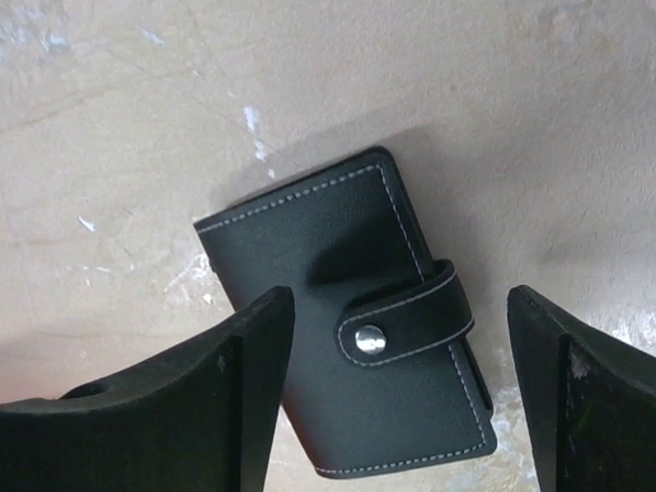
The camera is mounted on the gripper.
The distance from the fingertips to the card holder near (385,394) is 4 centimetres.
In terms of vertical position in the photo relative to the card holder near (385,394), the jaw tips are further up.
